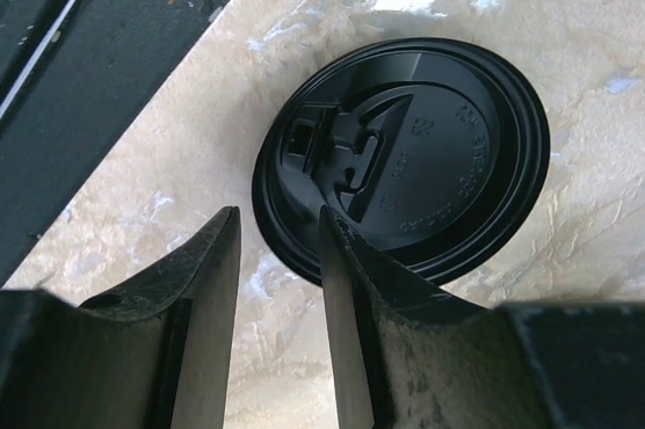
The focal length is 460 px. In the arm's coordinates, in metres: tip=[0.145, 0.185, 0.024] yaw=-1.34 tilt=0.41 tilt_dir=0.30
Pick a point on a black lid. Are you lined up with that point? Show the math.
Black lid: pixel (419, 136)
Where the gripper would land: (280, 197)
Gap right in the image ≈ 0.046 m
Gap up in the image ≈ 0.023 m
Image right, in the arm's axes = (cos(yaw), sin(yaw)) = (cos(-1.34), sin(-1.34)) = (0.229, -0.973)
Image up, in the arm's axes = (-sin(yaw), cos(yaw)) = (0.973, 0.229)
Move = gap right × image right + gap up × image up = 0.046 × (0.229, -0.973) + 0.023 × (0.973, 0.229) = (0.033, -0.039) m
Target = tip + move = (0.145, 0.185) + (0.033, -0.039) = (0.178, 0.146) m
Length of the move = √(0.033² + (-0.039)²) = 0.051 m
Lined up (within 0.02 m)? 0.051 ≥ 0.02, so no
